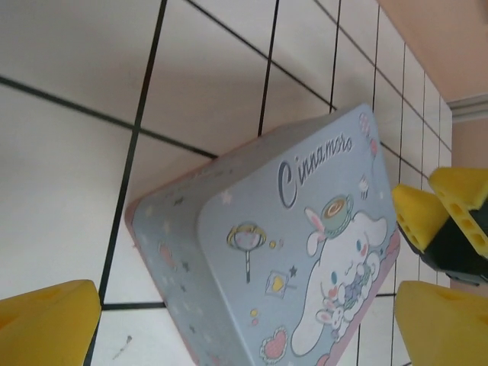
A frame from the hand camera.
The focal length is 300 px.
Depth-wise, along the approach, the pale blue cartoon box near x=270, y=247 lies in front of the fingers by 4 cm.
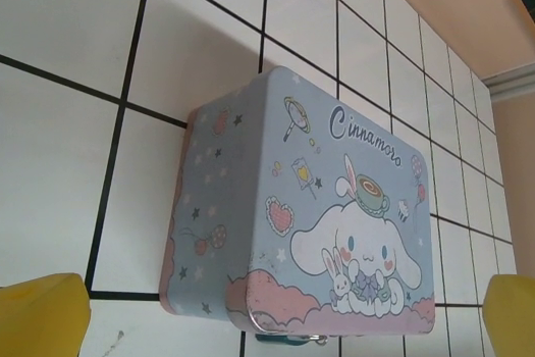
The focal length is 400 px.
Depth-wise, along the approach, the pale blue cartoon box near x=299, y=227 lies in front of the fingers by 9 cm.
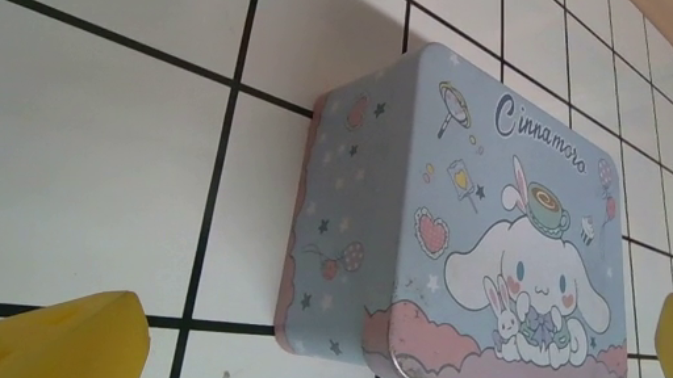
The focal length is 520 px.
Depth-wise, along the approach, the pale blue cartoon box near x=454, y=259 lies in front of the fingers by 8 cm.
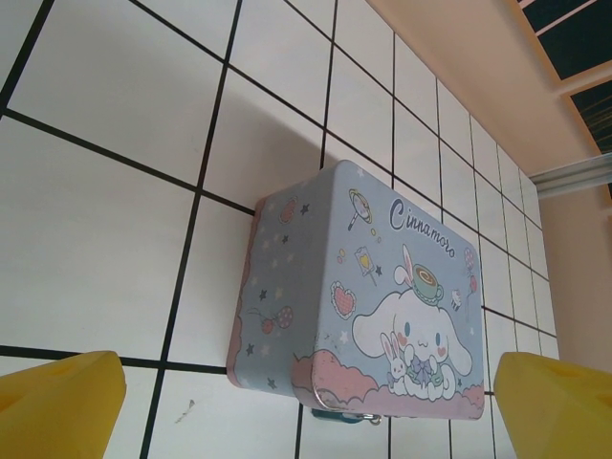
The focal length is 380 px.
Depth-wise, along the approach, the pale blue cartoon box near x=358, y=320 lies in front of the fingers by 8 cm.
